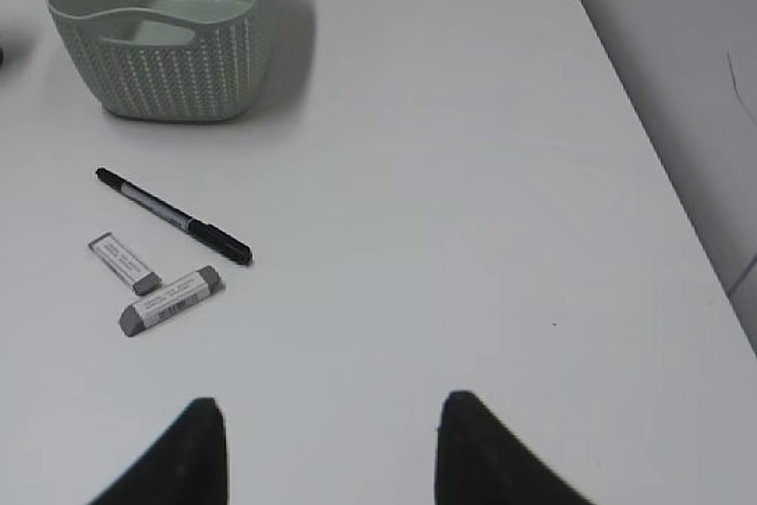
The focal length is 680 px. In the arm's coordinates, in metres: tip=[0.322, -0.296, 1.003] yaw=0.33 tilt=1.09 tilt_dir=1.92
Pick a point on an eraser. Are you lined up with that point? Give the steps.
Eraser: pixel (195, 286)
Where the gripper would land if lowered straight down: below the picture
Error right in the picture ≈ -0.087 m
Error up in the picture ≈ 0.213 m
Picture right, in the arm's axes = (cos(yaw), sin(yaw)) = (cos(0.33), sin(0.33)) = (0.946, 0.324)
Picture up, in the arm's axes = (-sin(yaw), cos(yaw)) = (-0.324, 0.946)
Move = error right × picture right + error up × picture up = -0.087 × (0.946, 0.324) + 0.213 × (-0.324, 0.946) = (-0.151, 0.173) m
Target = tip + move = (0.322, -0.296) + (-0.151, 0.173) = (0.171, -0.123) m
Length of the move = √((-0.151)² + 0.173²) = 0.230 m
Lined up (within 0.02 m)? 0.230 ≥ 0.02, so no
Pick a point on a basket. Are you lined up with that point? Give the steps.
Basket: pixel (162, 56)
Where the gripper would land if lowered straight down: below the picture
Error right in the picture ≈ -0.117 m
Error up in the picture ≈ 0.369 m
Picture right, in the arm's axes = (cos(yaw), sin(yaw)) = (cos(0.33), sin(0.33)) = (0.946, 0.324)
Picture up, in the arm's axes = (-sin(yaw), cos(yaw)) = (-0.324, 0.946)
Move = error right × picture right + error up × picture up = -0.117 × (0.946, 0.324) + 0.369 × (-0.324, 0.946) = (-0.230, 0.311) m
Target = tip + move = (0.322, -0.296) + (-0.230, 0.311) = (0.092, 0.015) m
Length of the move = √((-0.230)² + 0.311²) = 0.387 m
Lined up (within 0.02 m)? 0.387 ≥ 0.02, so no
